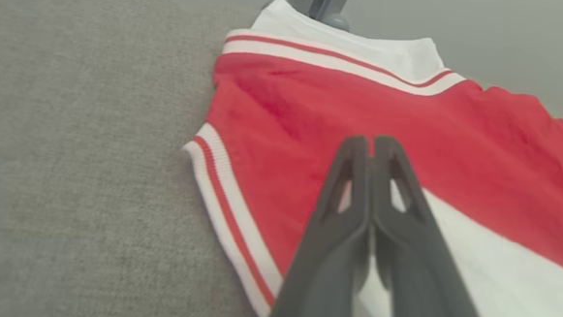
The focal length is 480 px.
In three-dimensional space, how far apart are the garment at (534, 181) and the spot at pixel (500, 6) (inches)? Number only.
17.6

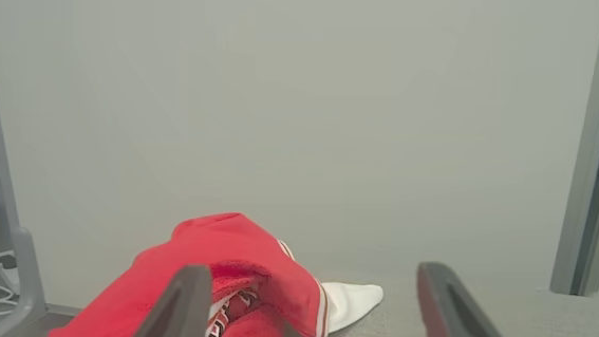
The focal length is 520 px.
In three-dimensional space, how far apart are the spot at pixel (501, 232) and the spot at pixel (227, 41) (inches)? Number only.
19.4

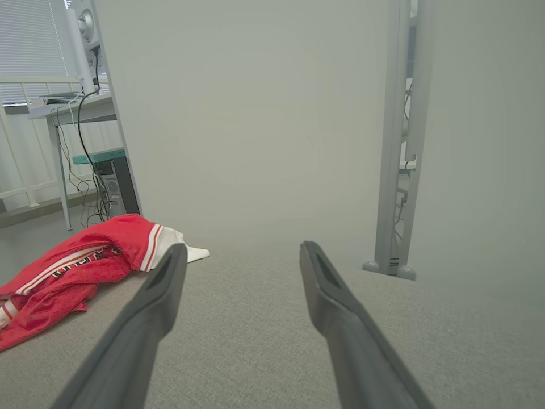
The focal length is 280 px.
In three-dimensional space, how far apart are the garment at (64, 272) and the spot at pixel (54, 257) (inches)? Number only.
1.2

